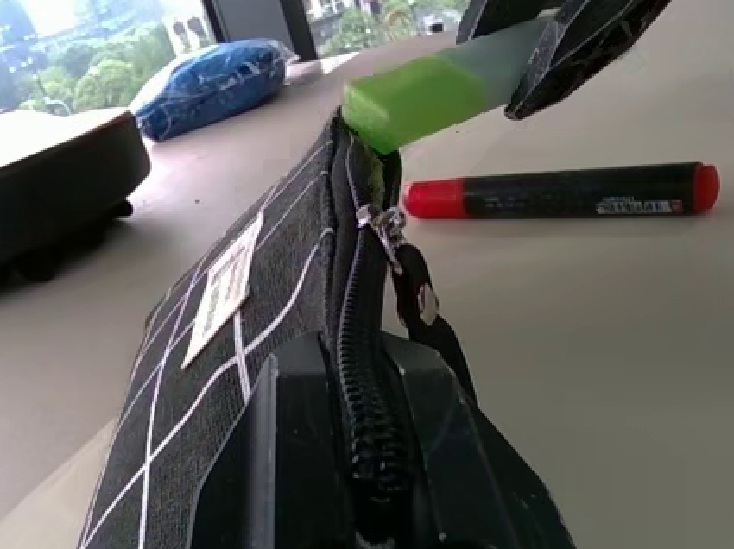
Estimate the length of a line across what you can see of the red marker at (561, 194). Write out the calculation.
Actual size: about 1.7 cm
Edge pixels: (560, 171), (563, 218)
Apparent size = sqrt((563 - 560)^2 + (218 - 171)^2) = 47 px
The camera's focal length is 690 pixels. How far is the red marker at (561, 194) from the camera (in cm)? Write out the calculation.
Depth = focal length * actual size / apparent size = 690 * 1.7 / 47 = 25.0 cm
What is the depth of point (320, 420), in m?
0.071
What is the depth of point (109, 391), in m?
0.262
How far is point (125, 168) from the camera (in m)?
0.408
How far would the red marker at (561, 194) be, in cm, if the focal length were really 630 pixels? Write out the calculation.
Depth = focal length * actual size / apparent size = 630 * 1.7 / 47 = 22.8 cm
